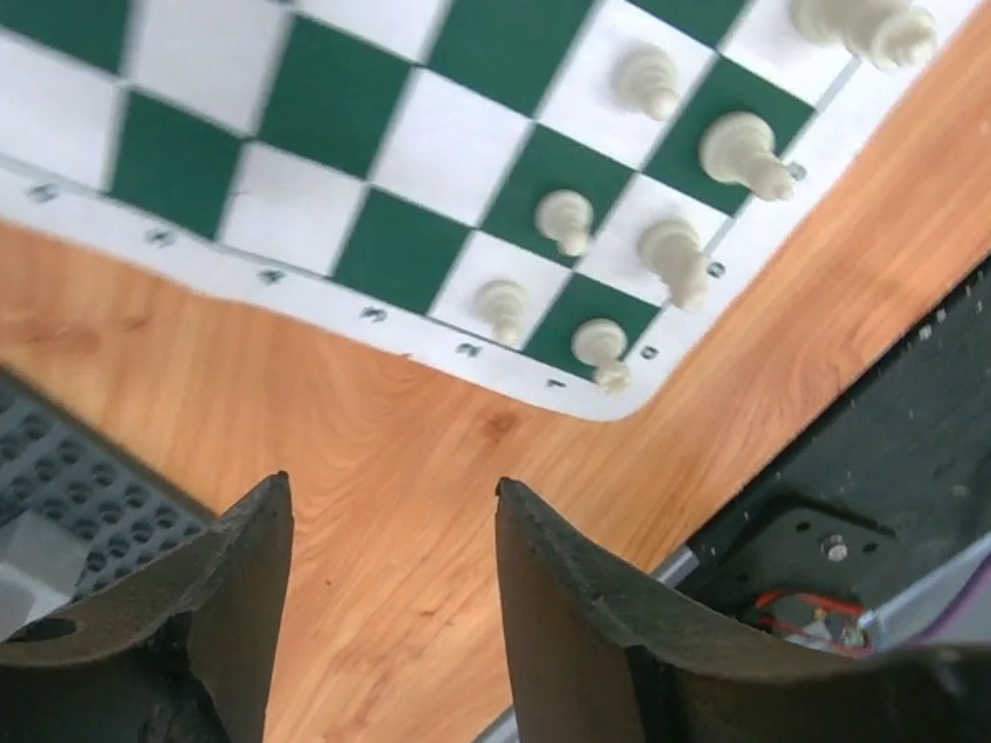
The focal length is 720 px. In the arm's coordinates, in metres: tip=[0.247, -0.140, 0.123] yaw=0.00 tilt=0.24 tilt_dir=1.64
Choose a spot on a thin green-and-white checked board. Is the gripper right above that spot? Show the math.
Thin green-and-white checked board: at (307, 150)
Going straight down, the gripper lands at: (401, 259)
Offset right in the image: about -0.029 m
Offset up in the image: about 0.036 m
Image right, in the arm's axes = (cos(yaw), sin(yaw)) = (cos(0.00), sin(0.00)) = (1.000, 0.000)
Image up, in the arm's axes = (-sin(yaw), cos(yaw)) = (0.000, 1.000)
Move = offset right * image right + offset up * image up = -0.029 * (1.000, 0.000) + 0.036 * (0.000, 1.000) = (-0.029, 0.036) m
New position = tip + move = (0.247, -0.140) + (-0.029, 0.036) = (0.218, -0.104) m
Length of the move = sqrt((-0.029)^2 + 0.036^2) = 0.046 m
Lined up (within 0.02 m)? 0.046 >= 0.02, so no
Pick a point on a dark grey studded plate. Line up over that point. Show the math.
Dark grey studded plate: at (9, 460)
Going straight down, the gripper lands at: (401, 259)
Offset right in the image: about -0.151 m
Offset up in the image: about -0.083 m
Image right, in the arm's axes = (cos(yaw), sin(yaw)) = (cos(0.00), sin(0.00)) = (1.000, 0.000)
Image up, in the arm's axes = (-sin(yaw), cos(yaw)) = (0.000, 1.000)
Move = offset right * image right + offset up * image up = -0.151 * (1.000, 0.000) + (-0.083) * (0.000, 1.000) = (-0.151, -0.083) m
New position = tip + move = (0.247, -0.140) + (-0.151, -0.083) = (0.096, -0.223) m
Length of the move = sqrt((-0.151)^2 + (-0.083)^2) = 0.172 m
Lined up to begin with (within 0.02 m)? 0.172 >= 0.02, so no
